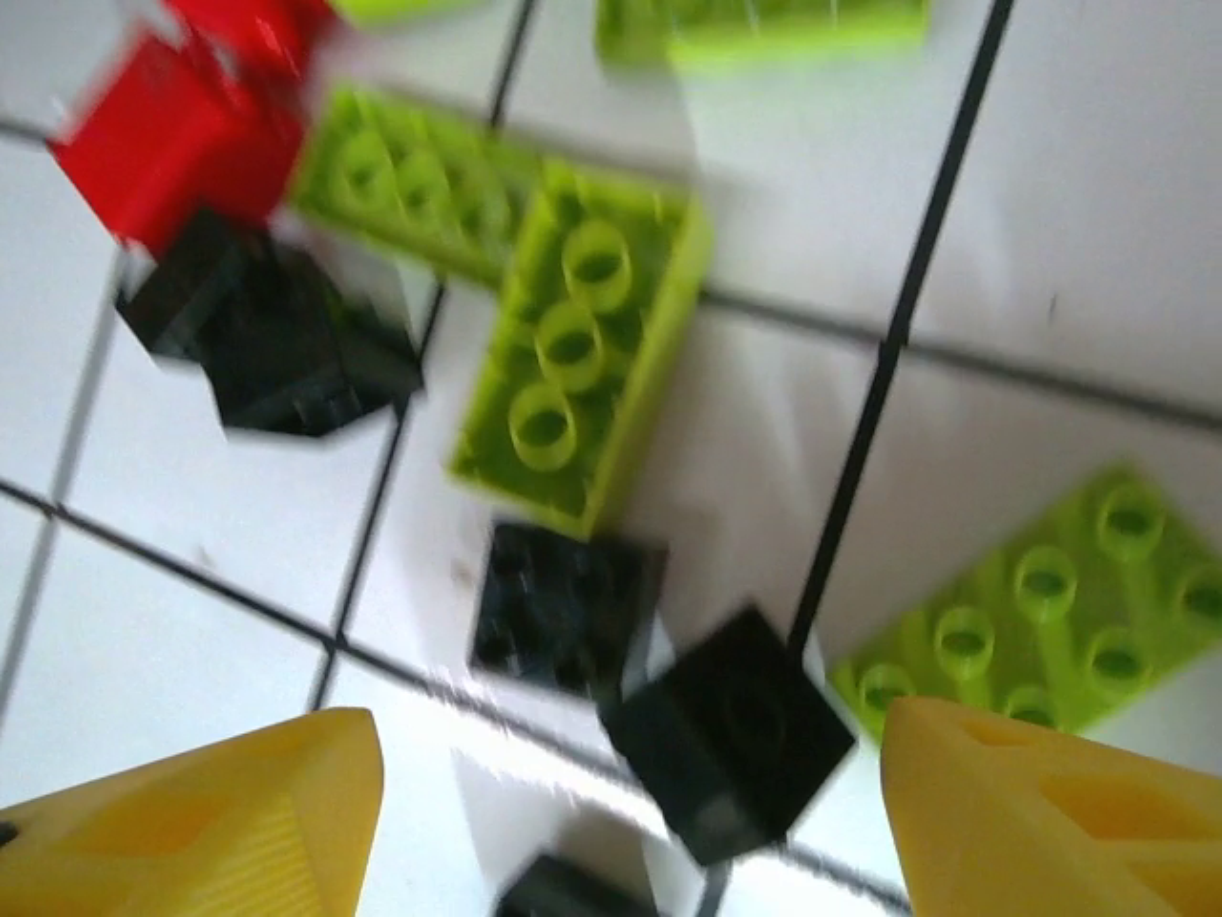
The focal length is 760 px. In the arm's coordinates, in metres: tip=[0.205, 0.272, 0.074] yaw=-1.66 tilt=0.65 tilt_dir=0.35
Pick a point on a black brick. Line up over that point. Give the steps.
Black brick: pixel (730, 736)
Spot straight below the gripper: (682, 701)
Gap right in the picture: about 0.007 m
Gap up in the picture: about -0.006 m
Picture right, in the arm's axes = (cos(yaw), sin(yaw)) = (cos(-1.66), sin(-1.66)) = (-0.089, -0.996)
Picture up, in the arm's axes = (-sin(yaw), cos(yaw)) = (0.996, -0.089)
Move = gap right * picture right + gap up * picture up = 0.007 * (-0.089, -0.996) + (-0.006) * (0.996, -0.089) = (-0.007, -0.006) m
Target = tip + move = (0.205, 0.272) + (-0.007, -0.006) = (0.198, 0.266) m
Length of the move = sqrt((-0.007)^2 + (-0.006)^2) = 0.009 m
Lined up to begin with (within 0.02 m)? 0.009 < 0.02, so yes
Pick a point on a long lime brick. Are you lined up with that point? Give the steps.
Long lime brick: pixel (573, 344)
Spot straight below the gripper: (682, 701)
Gap right in the picture: about -0.023 m
Gap up in the picture: about 0.063 m
Picture right, in the arm's axes = (cos(yaw), sin(yaw)) = (cos(-1.66), sin(-1.66)) = (-0.089, -0.996)
Picture up, in the arm's axes = (-sin(yaw), cos(yaw)) = (0.996, -0.089)
Move = gap right * picture right + gap up * picture up = -0.023 * (-0.089, -0.996) + 0.063 * (0.996, -0.089) = (0.065, 0.017) m
Target = tip + move = (0.205, 0.272) + (0.065, 0.017) = (0.270, 0.289) m
Length of the move = sqrt(0.065^2 + 0.017^2) = 0.067 m
Lined up (within 0.02 m)? 0.067 >= 0.02, so no
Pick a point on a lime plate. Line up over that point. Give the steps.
Lime plate: pixel (1039, 612)
Spot straight below the gripper: (682, 701)
Gap right in the picture: about 0.056 m
Gap up in the picture: about 0.012 m
Picture right, in the arm's axes = (cos(yaw), sin(yaw)) = (cos(-1.66), sin(-1.66)) = (-0.089, -0.996)
Picture up, in the arm's axes = (-sin(yaw), cos(yaw)) = (0.996, -0.089)
Move = gap right * picture right + gap up * picture up = 0.056 * (-0.089, -0.996) + 0.012 * (0.996, -0.089) = (0.007, -0.057) m
Target = tip + move = (0.205, 0.272) + (0.007, -0.057) = (0.212, 0.215) m
Length of the move = sqrt(0.007^2 + (-0.057)^2) = 0.057 m
Lined up to begin with (within 0.02 m)? 0.057 >= 0.02, so no
